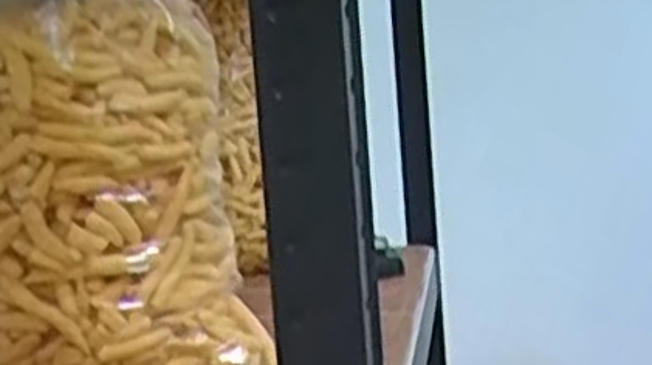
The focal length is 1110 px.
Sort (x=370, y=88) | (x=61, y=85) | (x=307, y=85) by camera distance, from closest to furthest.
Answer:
1. (x=307, y=85)
2. (x=61, y=85)
3. (x=370, y=88)

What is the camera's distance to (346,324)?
0.429 m

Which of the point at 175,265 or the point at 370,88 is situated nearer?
the point at 175,265

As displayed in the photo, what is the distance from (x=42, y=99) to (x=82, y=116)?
0.076ft

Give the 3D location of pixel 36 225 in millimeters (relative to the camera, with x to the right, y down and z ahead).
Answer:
(-158, 23, 608)

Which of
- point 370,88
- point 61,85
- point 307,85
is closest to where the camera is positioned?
point 307,85

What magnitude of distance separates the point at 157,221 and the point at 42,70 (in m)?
0.104

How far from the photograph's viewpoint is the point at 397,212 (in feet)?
3.859

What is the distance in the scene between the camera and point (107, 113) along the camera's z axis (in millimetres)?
617

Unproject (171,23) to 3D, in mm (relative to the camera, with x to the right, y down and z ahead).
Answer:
(-90, -92, 649)

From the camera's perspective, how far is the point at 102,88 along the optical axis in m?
0.614

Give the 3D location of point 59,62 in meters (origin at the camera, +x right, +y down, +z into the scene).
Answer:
(-0.143, -0.065, 0.603)

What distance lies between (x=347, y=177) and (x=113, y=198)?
0.231 m

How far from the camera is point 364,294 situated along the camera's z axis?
0.435m

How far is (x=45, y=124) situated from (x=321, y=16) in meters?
0.240

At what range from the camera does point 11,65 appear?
596 mm

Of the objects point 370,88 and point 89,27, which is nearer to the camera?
point 89,27

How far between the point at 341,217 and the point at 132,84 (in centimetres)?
23.6

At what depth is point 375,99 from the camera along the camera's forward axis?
1.161m

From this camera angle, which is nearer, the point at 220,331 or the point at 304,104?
the point at 304,104

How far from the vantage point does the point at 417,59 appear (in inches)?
43.26

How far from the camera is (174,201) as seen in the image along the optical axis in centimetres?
63.2

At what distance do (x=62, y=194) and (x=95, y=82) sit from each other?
6.4 cm
